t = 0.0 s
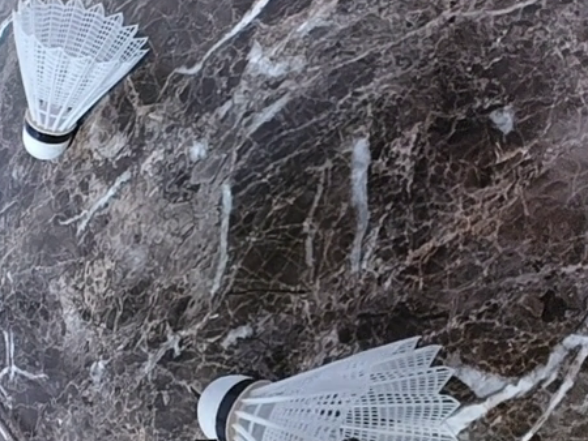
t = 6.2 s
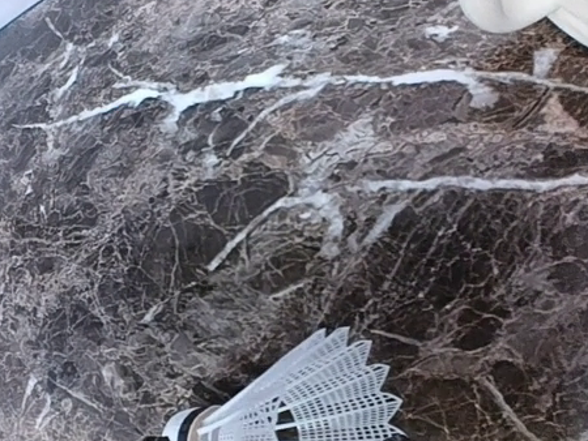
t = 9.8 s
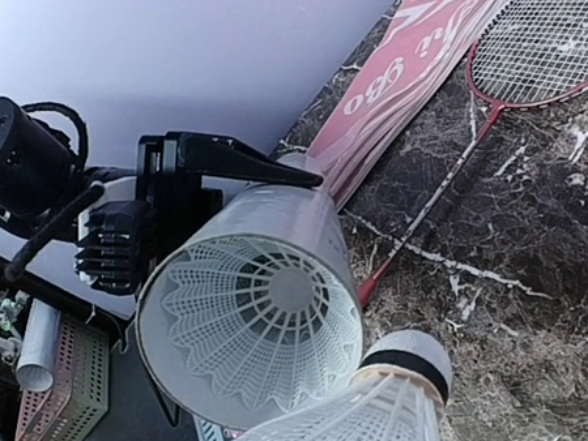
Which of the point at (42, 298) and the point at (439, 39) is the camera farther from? The point at (42, 298).
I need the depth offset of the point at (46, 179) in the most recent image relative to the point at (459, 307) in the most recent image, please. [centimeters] Approximately -9.7 cm.
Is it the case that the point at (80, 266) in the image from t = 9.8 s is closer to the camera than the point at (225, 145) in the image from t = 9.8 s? Yes.
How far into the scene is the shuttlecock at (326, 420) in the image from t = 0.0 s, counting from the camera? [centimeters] Approximately 12.3 cm.
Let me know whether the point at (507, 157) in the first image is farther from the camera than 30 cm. No.
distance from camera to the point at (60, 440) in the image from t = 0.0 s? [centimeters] Approximately 21.0 cm.
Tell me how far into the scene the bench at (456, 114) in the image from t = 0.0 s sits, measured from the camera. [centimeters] Approximately 12.6 cm.
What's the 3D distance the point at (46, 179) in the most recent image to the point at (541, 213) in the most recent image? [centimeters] Approximately 35.1 cm.
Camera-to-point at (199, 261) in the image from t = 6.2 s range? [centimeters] Approximately 17.6 cm.
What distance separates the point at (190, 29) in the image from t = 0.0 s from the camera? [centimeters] Approximately 17.8 cm.
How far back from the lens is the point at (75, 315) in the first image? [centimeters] Approximately 20.4 cm.
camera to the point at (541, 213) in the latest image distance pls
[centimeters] Approximately 31.6 cm.
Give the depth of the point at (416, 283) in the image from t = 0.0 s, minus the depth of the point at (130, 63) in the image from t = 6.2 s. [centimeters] -9.1 cm.
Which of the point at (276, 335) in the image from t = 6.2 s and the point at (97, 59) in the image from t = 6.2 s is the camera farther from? The point at (97, 59) in the image from t = 6.2 s.
